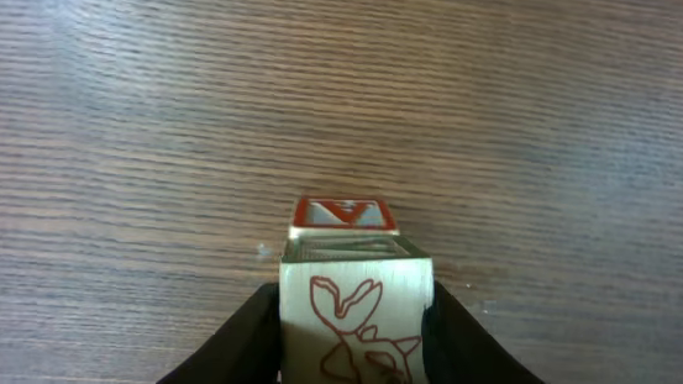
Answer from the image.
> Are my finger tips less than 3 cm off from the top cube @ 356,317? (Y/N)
Y
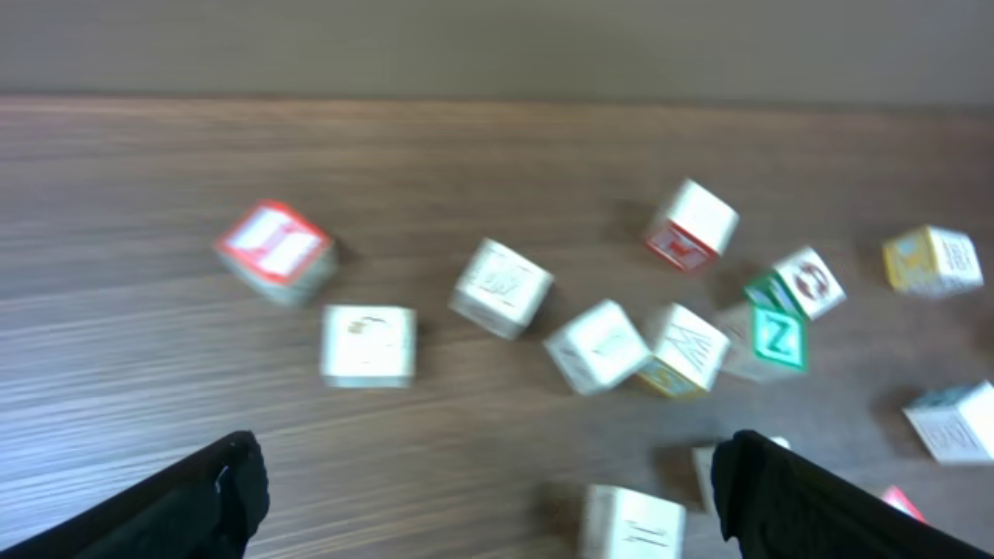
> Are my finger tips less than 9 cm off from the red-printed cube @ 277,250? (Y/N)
N
